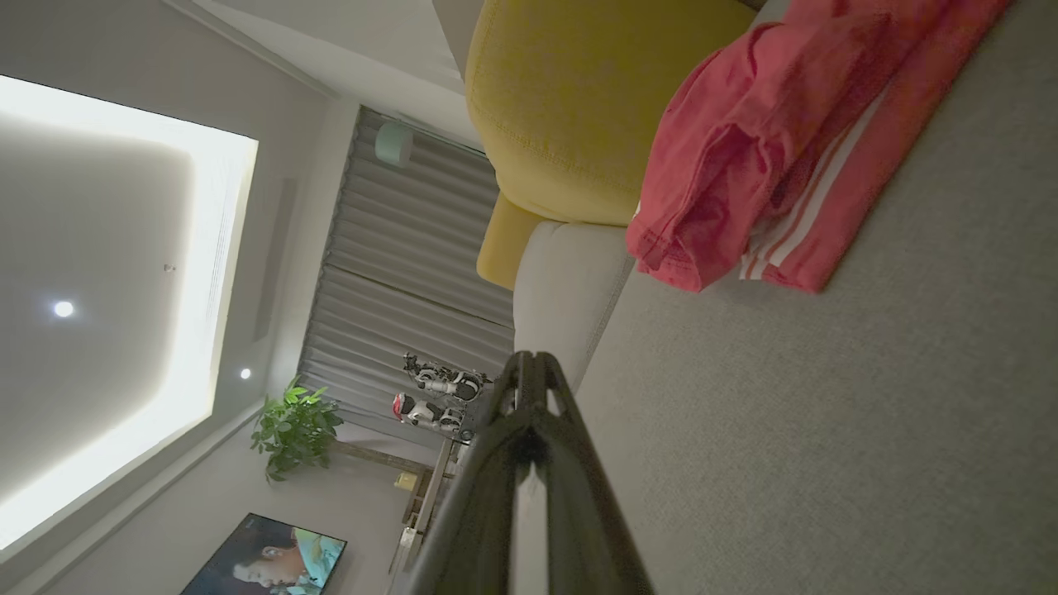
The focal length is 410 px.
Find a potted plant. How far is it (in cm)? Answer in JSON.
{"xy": [295, 435], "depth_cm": 333.0}
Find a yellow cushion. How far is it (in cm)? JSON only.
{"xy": [512, 240], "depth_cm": 295.3}
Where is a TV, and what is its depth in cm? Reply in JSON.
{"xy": [277, 559], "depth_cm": 256.3}
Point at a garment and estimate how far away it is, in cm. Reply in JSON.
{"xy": [795, 118], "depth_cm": 18.0}
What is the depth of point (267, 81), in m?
2.589
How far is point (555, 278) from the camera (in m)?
1.144
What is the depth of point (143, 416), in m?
2.533
